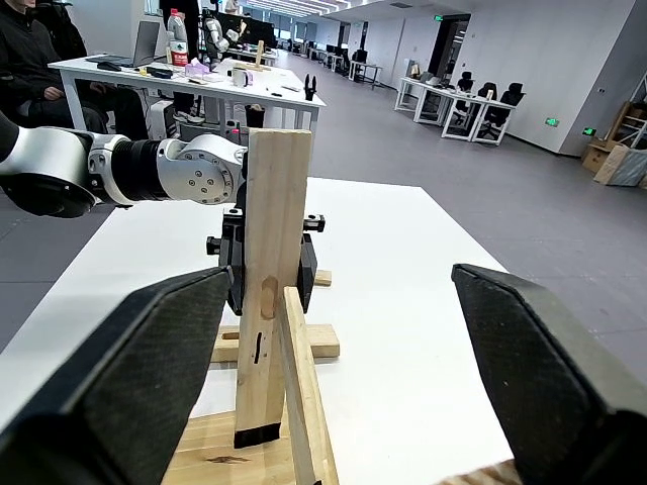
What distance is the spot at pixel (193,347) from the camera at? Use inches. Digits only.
3.0

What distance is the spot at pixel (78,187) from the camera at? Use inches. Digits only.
10.4

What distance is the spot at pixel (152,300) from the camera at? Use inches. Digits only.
2.5

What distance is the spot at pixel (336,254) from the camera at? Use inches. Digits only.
20.4

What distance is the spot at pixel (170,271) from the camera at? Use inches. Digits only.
16.6

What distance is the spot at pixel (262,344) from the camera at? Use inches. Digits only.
8.6

